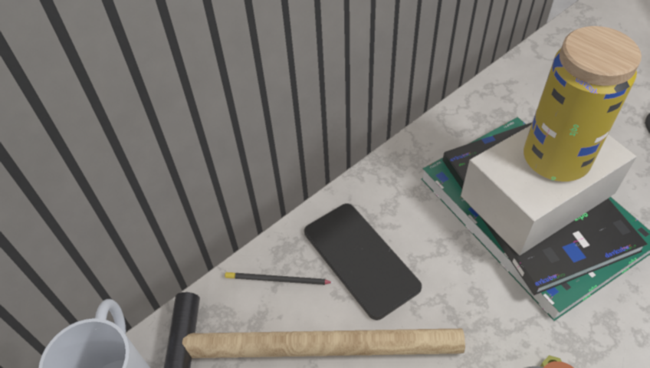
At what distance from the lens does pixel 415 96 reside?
111.1cm

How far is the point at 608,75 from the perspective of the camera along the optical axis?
0.496 meters

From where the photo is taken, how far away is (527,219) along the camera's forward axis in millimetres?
595

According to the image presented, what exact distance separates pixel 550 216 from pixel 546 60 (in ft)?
1.180

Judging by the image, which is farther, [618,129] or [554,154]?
[618,129]

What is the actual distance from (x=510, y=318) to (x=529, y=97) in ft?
1.117

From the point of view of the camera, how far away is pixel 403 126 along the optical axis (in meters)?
1.148

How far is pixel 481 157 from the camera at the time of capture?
0.637 m

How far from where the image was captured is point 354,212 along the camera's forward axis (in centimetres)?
71.8

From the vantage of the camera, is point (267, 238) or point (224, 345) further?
point (267, 238)

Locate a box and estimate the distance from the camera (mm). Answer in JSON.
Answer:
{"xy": [536, 196], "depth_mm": 604}

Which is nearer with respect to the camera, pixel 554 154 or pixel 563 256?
pixel 554 154

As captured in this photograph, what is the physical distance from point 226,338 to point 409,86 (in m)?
0.623

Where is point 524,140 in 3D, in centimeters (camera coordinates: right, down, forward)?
(21.7, -4.7, 64.9)

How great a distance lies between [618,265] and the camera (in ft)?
2.118

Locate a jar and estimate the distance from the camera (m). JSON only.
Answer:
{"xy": [580, 102], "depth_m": 0.523}

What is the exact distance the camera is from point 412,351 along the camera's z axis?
60.2cm

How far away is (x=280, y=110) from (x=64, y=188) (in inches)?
12.34

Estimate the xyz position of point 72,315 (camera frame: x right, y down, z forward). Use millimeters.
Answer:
(-341, 178, 809)
